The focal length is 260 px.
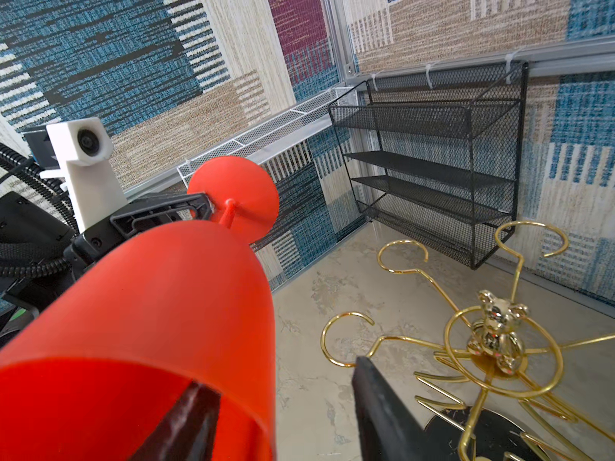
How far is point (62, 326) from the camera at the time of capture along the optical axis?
2.75 inches

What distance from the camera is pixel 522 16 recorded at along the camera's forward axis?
15.39 inches

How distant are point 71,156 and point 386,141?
2.277 ft

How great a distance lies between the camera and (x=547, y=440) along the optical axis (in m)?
0.37

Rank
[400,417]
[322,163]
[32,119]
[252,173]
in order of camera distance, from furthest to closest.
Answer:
[322,163] → [32,119] → [252,173] → [400,417]

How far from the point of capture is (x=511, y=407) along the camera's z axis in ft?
1.34

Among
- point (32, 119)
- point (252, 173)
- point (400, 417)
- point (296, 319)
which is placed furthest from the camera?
point (296, 319)

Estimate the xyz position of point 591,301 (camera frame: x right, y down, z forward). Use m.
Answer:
(0.501, 0.117, 0.503)

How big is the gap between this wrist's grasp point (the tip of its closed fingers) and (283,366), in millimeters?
521

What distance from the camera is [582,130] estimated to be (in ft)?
1.36

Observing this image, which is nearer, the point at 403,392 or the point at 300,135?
the point at 403,392

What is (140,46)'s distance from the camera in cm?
46.3

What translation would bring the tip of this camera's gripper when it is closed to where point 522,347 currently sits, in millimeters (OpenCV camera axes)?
(153, 24, 93)

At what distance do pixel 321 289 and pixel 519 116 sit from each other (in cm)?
50.2

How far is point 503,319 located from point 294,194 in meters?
0.61

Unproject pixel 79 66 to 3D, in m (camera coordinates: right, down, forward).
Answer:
(-0.405, -0.272, 0.426)

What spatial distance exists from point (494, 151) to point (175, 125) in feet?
2.11

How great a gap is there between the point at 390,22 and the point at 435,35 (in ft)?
0.34

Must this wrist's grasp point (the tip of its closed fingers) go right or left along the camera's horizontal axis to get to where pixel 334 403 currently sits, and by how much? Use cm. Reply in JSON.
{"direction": "right", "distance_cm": 5.6}

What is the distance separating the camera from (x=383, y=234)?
78.7 centimetres

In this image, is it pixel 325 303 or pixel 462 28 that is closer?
pixel 462 28

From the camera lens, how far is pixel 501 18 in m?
0.41

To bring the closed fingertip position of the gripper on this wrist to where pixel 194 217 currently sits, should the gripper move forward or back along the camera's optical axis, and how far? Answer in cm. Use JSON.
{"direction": "forward", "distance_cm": 11.1}

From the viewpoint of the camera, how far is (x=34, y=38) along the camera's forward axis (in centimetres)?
38.8

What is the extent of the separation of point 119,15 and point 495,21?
2.047ft

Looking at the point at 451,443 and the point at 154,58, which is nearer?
the point at 451,443

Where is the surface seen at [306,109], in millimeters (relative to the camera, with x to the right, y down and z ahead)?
(-4, -284, 652)
